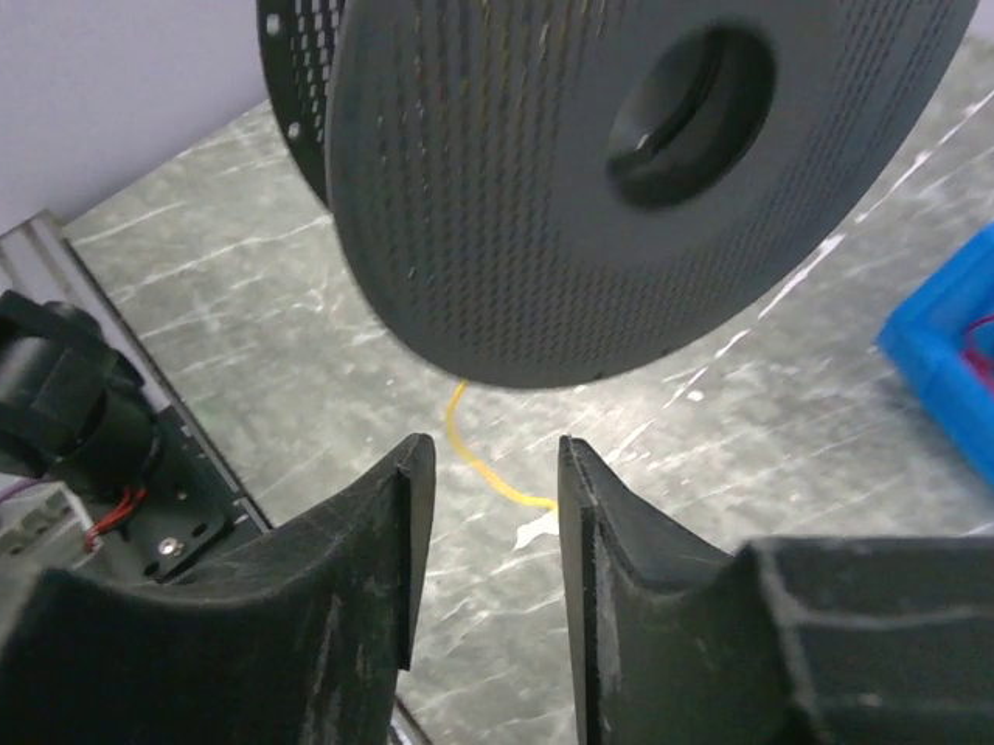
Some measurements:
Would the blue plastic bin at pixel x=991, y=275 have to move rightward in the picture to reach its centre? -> no
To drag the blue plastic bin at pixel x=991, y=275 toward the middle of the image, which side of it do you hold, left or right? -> left
